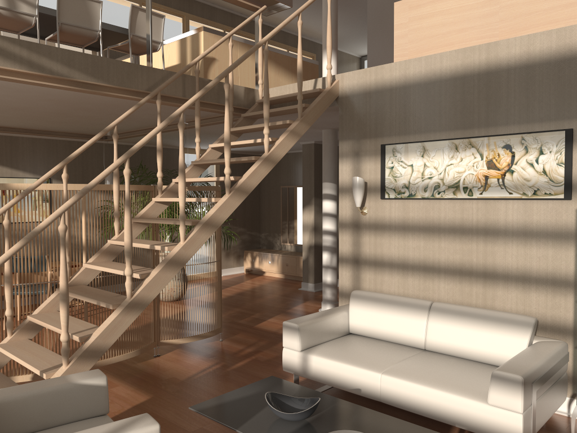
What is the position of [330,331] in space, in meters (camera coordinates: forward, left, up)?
(3.99, -0.34, -0.92)

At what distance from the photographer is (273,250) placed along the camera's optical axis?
32.4ft

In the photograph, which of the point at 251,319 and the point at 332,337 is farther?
the point at 251,319

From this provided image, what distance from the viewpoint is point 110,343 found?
3127mm

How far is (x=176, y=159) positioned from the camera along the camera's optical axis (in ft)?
28.9

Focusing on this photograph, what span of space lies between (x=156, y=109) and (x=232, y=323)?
8.68ft

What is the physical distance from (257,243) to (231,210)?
6527mm

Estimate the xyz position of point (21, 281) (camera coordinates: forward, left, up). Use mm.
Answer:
(6272, 3356, -817)

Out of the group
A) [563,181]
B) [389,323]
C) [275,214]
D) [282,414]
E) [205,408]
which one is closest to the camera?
[282,414]

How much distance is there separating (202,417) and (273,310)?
10.6 ft

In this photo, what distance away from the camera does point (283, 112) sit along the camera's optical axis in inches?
190

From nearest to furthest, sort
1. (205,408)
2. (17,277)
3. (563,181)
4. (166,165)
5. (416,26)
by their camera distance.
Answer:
1. (205,408)
2. (563,181)
3. (416,26)
4. (17,277)
5. (166,165)

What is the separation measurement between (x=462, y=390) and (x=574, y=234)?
4.60 ft

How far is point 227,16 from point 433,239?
7.16 m

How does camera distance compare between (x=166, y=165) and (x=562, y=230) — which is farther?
(x=166, y=165)

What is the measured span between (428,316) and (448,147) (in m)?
1.36

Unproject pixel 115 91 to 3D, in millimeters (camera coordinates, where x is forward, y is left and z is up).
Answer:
(4300, 1491, 1074)

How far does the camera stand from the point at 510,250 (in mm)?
3747

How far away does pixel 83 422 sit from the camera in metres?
2.54

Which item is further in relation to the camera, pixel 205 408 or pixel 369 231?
pixel 369 231

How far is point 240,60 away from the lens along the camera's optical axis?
388 cm

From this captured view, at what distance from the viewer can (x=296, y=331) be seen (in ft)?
12.3

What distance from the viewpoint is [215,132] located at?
6.76 metres
